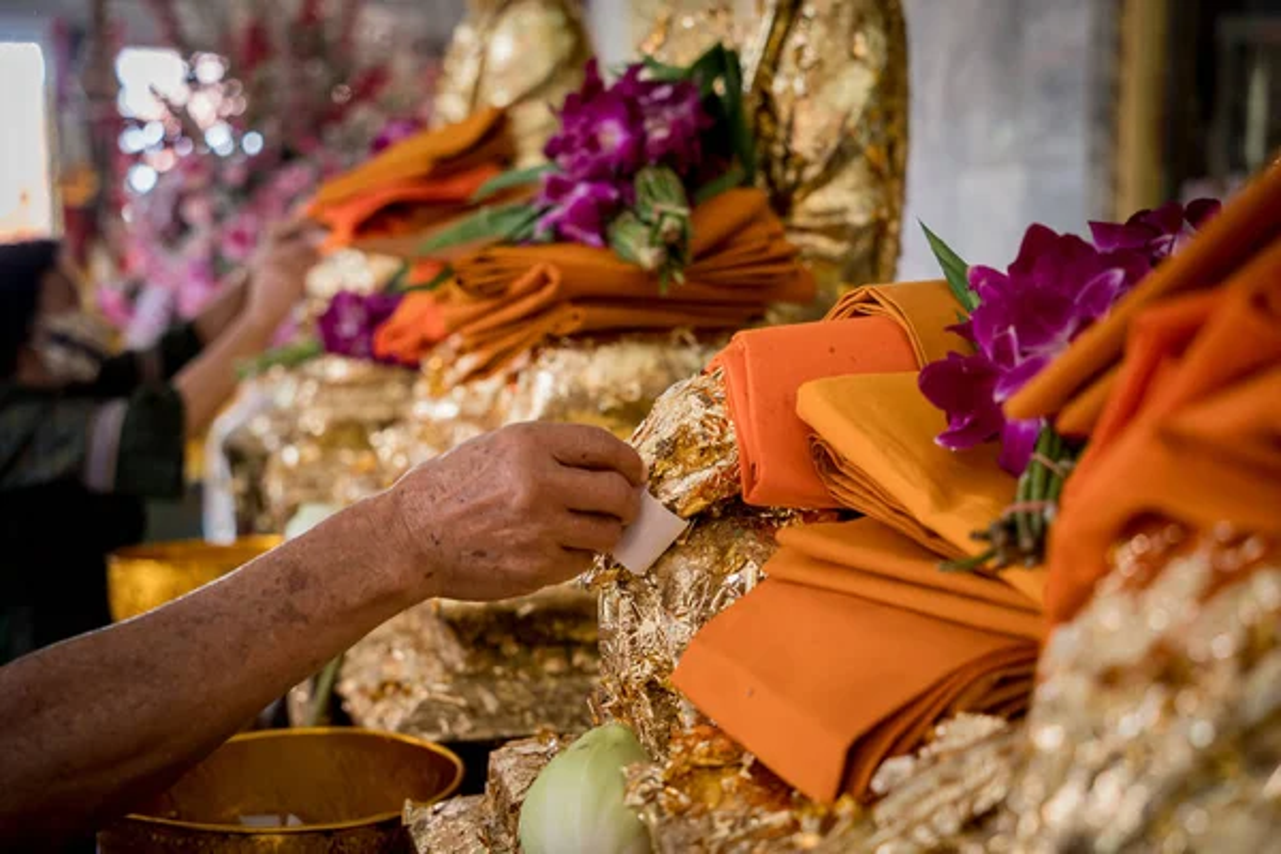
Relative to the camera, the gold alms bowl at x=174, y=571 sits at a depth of 171.9 cm.
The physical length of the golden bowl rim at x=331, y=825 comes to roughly 20.4 cm.
